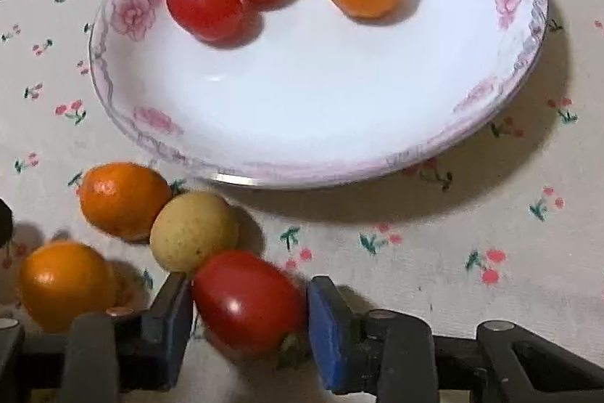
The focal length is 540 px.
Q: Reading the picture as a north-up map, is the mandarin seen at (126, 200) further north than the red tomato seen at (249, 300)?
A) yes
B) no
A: A
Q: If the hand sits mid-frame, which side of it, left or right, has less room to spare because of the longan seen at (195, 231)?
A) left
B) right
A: A
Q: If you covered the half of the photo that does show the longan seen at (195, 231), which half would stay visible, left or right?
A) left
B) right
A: B
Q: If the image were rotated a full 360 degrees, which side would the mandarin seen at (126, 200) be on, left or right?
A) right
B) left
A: B
